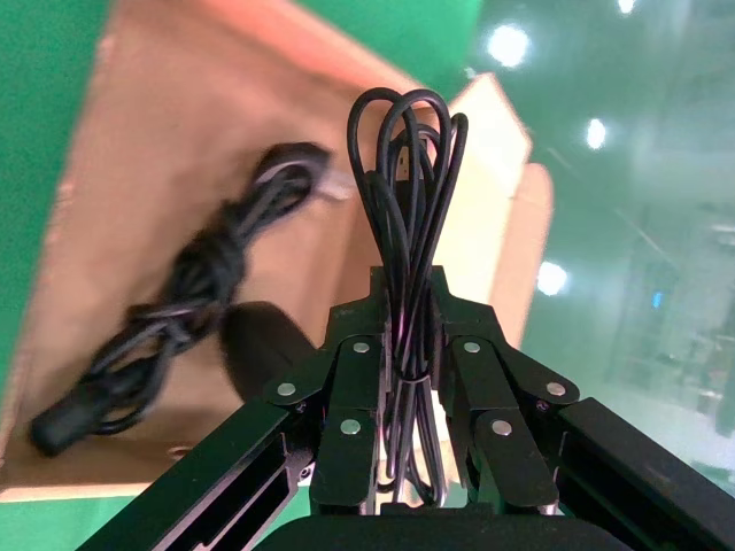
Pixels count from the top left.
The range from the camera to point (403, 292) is 14 cm.
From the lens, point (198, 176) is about 26 cm away.
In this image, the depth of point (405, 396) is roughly 14 cm.
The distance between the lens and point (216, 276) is 25 cm.
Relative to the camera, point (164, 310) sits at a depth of 25 cm.
